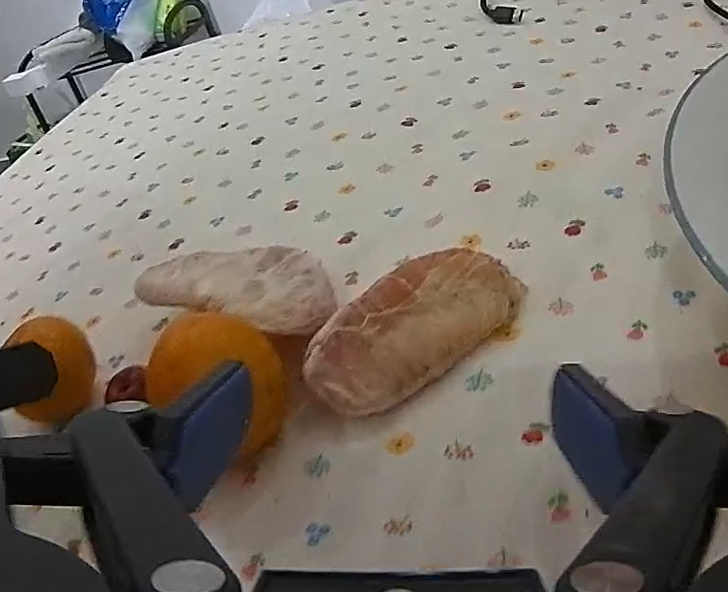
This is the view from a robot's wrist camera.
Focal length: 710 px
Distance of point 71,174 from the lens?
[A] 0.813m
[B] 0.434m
[B] 0.434m
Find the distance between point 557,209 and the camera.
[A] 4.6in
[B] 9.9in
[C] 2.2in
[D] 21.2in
[B] 9.9in
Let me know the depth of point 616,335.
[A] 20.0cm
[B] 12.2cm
[A] 20.0cm
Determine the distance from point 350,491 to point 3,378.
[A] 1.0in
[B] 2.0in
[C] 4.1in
[C] 4.1in
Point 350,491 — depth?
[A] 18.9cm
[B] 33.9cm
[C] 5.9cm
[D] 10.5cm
[A] 18.9cm
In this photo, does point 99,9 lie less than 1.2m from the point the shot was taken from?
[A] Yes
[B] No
[B] No
